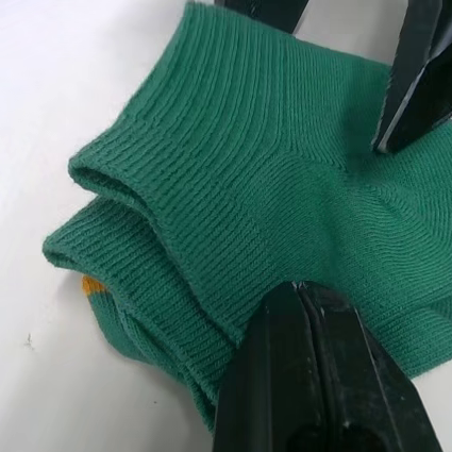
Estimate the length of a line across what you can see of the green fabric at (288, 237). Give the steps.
Real span: about 9.3 cm
Edge pixels: (127, 107), (442, 362)
Span in pixels = sqrt((442 - 127)^2 + (362 - 107)^2) = 405 px
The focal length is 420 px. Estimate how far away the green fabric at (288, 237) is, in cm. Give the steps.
Depth = focal length * real span / span in pixels = 420 * 9.3 / 405 = 9.6 cm
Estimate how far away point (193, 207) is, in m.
0.083
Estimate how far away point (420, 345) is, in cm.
9.8
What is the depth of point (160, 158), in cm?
8.3
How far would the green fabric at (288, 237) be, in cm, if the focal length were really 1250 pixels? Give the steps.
Depth = focal length * real span / span in pixels = 1250 * 9.3 / 405 = 28.7 cm
